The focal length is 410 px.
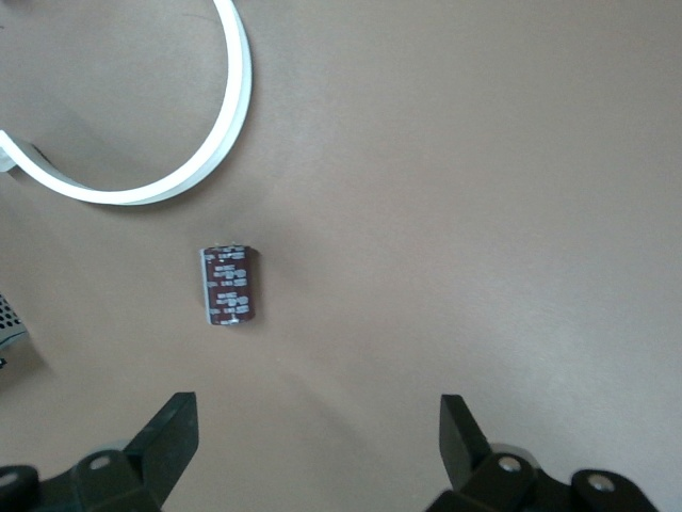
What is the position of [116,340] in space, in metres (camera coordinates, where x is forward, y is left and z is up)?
(0.277, 0.154, -0.054)

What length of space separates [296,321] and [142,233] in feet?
0.382

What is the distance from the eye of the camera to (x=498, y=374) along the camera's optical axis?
10.93 inches

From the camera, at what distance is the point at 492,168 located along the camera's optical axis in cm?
26.3

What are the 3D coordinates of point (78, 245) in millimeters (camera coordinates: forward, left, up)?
(271, 176, 10)

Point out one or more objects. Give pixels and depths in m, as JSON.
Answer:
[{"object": "dark red capacitor", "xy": [229, 284], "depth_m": 0.245}, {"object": "white curved strip", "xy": [227, 130], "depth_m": 0.244}]

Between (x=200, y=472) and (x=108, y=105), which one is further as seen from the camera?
(x=200, y=472)

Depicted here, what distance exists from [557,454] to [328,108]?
28.0 centimetres

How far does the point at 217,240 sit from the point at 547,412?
25.0 centimetres

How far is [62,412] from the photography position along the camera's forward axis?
0.282m

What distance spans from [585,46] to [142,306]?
33.0 cm

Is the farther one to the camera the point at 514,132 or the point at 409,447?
the point at 409,447

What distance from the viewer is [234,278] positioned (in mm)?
245

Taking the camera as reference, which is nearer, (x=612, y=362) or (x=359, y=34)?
(x=359, y=34)

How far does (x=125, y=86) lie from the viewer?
0.855 feet

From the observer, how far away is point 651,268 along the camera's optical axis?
0.269m

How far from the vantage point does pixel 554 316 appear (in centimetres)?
27.3

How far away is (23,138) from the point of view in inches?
10.42
